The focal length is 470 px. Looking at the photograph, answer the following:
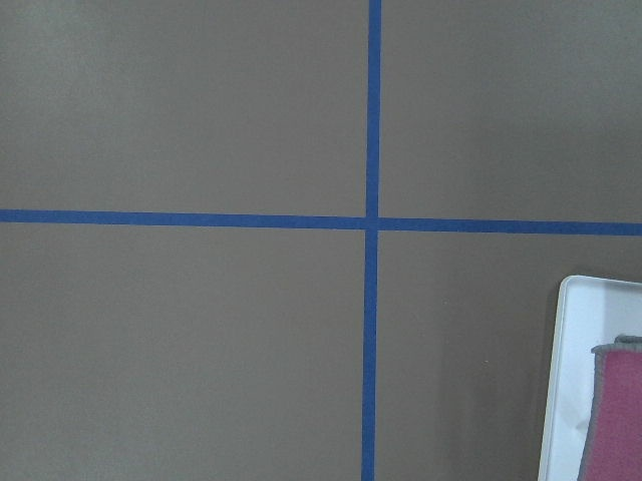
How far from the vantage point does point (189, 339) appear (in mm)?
363

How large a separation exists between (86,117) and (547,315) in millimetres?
395

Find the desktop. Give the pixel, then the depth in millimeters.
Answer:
(180, 341), 362 millimeters

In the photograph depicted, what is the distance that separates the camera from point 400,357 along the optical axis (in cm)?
36.3

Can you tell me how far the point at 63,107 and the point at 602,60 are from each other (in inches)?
17.06

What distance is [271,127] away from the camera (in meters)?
0.370

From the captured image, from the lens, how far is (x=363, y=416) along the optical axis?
1.185 feet

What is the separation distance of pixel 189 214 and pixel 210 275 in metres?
0.050

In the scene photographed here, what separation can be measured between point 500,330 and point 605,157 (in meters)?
0.162

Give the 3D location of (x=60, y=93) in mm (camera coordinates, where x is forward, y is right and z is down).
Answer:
(370, -207, -119)

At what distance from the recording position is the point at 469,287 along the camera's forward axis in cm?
36.6

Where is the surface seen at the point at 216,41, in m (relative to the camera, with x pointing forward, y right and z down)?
(0.373, -0.084, -0.162)

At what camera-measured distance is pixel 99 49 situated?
372 mm

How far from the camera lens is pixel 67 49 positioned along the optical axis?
1.219 feet

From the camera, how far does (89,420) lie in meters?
0.359
